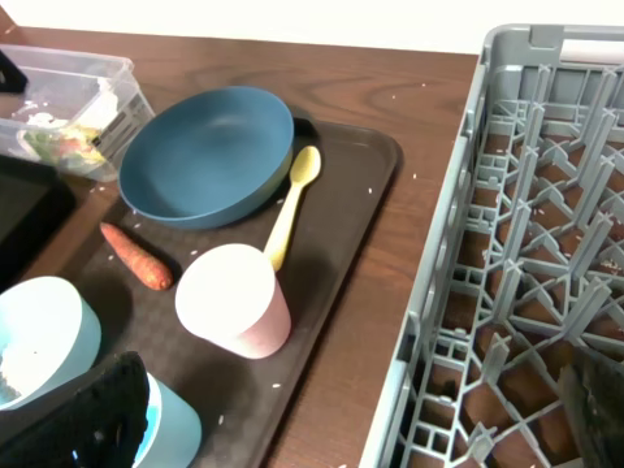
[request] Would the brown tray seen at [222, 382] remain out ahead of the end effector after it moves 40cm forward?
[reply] Nope.
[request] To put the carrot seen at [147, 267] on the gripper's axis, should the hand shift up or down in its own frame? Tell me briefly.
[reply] It's down in the gripper's frame.
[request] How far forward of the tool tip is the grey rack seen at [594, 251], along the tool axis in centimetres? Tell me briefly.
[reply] Approx. 21.1cm.
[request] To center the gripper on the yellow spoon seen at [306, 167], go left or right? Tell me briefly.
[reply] Left, that's it.
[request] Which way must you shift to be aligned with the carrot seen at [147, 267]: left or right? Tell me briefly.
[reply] Left.
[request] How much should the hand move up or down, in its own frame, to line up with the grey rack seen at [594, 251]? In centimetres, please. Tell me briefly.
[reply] It's 7.4cm down.
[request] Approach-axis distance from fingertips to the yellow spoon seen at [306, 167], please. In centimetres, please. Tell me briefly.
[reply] 38.7cm from the fingertips.
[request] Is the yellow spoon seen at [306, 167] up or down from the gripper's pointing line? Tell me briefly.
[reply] The gripper should go down.
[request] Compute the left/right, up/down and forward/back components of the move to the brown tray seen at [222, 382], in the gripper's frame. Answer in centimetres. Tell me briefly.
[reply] Shift 10.7cm to the left, 19.5cm down and 20.0cm forward.
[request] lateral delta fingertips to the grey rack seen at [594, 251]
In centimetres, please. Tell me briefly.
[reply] Maybe 18.6cm to the right.
